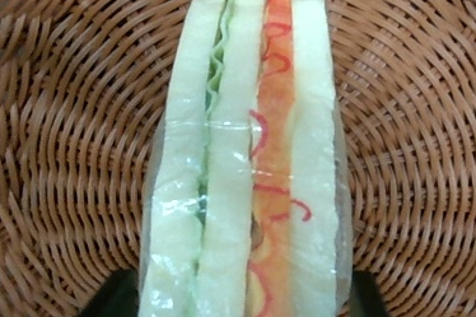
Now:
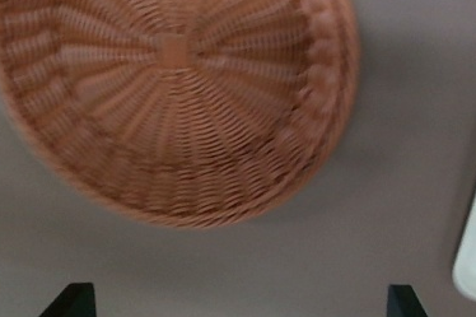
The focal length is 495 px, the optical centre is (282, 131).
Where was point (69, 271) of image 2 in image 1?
out of view
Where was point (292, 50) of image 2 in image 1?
[471, 265]
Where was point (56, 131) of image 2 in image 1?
out of view
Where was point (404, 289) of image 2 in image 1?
on the gripper
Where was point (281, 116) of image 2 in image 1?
out of view
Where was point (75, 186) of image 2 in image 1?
out of view
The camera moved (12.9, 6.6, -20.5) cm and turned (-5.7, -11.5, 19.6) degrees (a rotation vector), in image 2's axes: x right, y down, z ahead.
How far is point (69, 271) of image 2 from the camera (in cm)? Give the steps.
Match in image 1: out of view, so can't triangulate
Depth by eye ~ 52.8 cm
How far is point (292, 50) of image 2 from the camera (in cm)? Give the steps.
Match in image 1: (471, 265)
Lens distortion: small
Corrected for the turn = (471, 265) rotated by (5.7, 11.5, -19.6) degrees = (621, 131)
Parallax in x = 621 - 292 = 329 px
Pixels from centre = 621 - 282 = 339 px
Depth = (focal length * move right - pixels from centre * move ahead) / parallax = (495 * 12.9 - 339 * (-20.5)) / 329 = (6385.5 - (-6949.5)) / 329 = 13335 / 329 = 40.5 cm
